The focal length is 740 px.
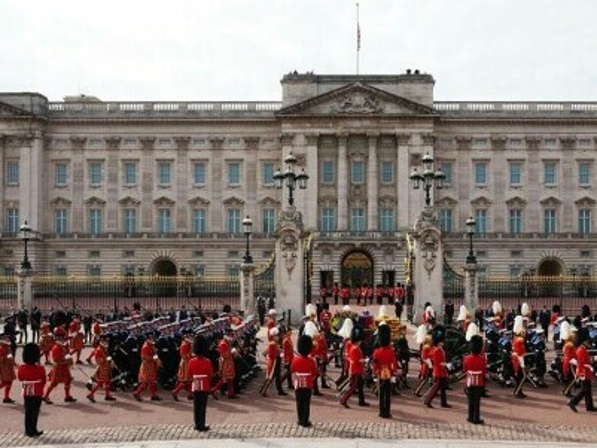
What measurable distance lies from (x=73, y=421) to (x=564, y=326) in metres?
11.0

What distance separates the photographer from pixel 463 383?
1905cm

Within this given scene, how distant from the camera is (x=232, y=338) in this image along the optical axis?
61.2 ft

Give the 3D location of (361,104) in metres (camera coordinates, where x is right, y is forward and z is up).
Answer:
(5.18, 61.10, 9.84)

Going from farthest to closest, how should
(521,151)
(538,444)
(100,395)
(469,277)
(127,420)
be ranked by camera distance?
(521,151), (469,277), (100,395), (127,420), (538,444)

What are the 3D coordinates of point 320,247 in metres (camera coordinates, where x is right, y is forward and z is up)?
(1.83, 60.06, -1.93)

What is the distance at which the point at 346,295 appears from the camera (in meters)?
42.8

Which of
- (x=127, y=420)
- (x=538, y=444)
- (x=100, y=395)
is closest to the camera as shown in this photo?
(x=538, y=444)

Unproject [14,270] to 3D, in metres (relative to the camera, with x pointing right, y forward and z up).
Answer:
(-23.33, 62.95, -3.82)

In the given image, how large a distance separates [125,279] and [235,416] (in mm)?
31798

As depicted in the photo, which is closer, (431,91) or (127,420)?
(127,420)

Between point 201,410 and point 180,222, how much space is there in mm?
51006

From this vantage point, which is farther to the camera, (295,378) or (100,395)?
(100,395)

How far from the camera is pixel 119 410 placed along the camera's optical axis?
52.8 ft

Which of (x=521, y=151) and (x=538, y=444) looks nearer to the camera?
(x=538, y=444)

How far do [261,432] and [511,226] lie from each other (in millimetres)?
51710

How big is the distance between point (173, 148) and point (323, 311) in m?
40.9

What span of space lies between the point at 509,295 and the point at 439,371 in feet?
113

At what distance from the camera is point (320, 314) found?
86.7ft

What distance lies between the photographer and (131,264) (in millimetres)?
63673

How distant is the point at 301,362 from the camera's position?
13990 millimetres

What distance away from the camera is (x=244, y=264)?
32.9m

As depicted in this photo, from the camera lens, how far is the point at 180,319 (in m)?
26.0
